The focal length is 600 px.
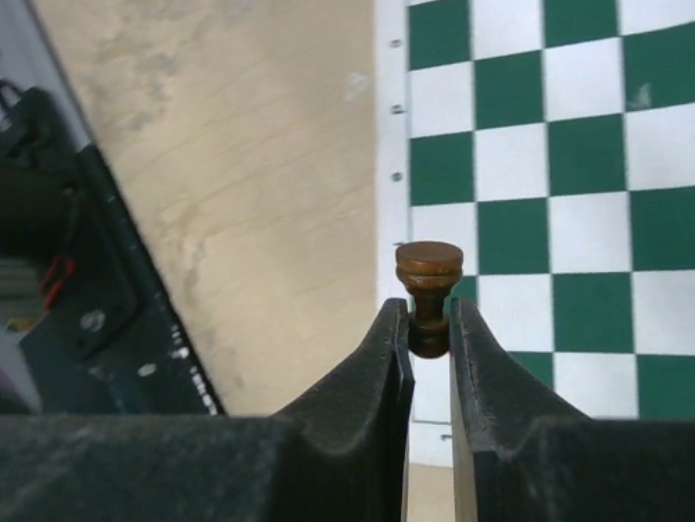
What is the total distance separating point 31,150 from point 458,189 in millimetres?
332

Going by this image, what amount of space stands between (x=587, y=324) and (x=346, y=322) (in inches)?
5.16

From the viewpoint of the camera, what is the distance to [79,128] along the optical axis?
0.459 metres

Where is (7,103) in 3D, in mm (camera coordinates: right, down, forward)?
(-259, -122, 502)

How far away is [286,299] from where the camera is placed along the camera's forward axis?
360mm

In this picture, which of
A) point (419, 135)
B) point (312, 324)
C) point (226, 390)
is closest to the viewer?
point (419, 135)

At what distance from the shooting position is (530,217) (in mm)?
283

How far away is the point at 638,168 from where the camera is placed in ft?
0.844

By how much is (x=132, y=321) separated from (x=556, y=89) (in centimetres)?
29.9

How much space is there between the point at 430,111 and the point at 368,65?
0.050m

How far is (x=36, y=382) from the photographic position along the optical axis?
461 millimetres

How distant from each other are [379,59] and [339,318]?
146 mm

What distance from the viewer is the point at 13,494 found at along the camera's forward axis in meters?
0.035

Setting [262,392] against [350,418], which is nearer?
[350,418]

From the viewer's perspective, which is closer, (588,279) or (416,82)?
(588,279)

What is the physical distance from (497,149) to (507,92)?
29 millimetres

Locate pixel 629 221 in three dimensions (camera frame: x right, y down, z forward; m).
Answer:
(0.128, -0.018, 0.259)

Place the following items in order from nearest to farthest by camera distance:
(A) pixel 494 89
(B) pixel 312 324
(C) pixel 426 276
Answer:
(C) pixel 426 276
(A) pixel 494 89
(B) pixel 312 324

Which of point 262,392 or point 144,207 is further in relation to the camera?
point 144,207

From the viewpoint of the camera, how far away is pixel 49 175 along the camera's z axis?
1.424 feet

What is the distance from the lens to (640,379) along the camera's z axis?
0.830ft

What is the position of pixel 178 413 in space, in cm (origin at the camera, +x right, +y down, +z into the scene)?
(-10.2, 9.3, 39.3)

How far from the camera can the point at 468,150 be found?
30.2cm
